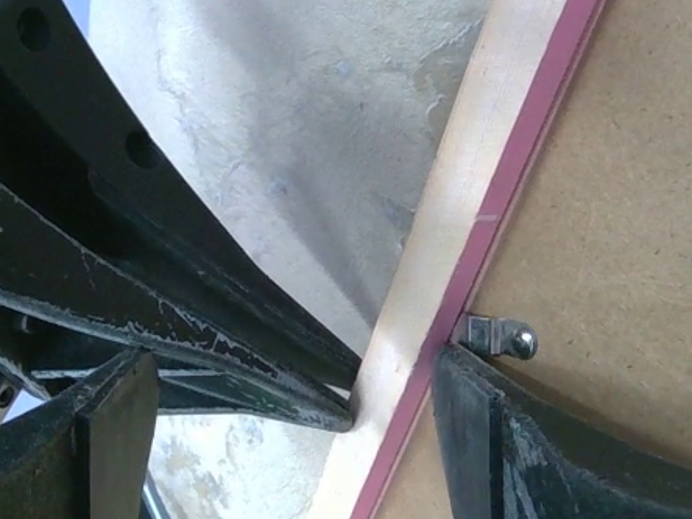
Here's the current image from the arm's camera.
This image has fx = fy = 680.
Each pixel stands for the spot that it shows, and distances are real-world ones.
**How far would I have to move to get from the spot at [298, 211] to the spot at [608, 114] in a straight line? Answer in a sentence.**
The actual distance between the spot at [298, 211] and the spot at [608, 114] is close to 11.7 cm.

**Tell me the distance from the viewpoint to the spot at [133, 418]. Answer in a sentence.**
From the lens, the spot at [133, 418] is about 12.3 cm away.

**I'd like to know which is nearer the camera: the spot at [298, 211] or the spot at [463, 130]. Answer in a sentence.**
Between the spot at [298, 211] and the spot at [463, 130], the one more in the foreground is the spot at [463, 130].

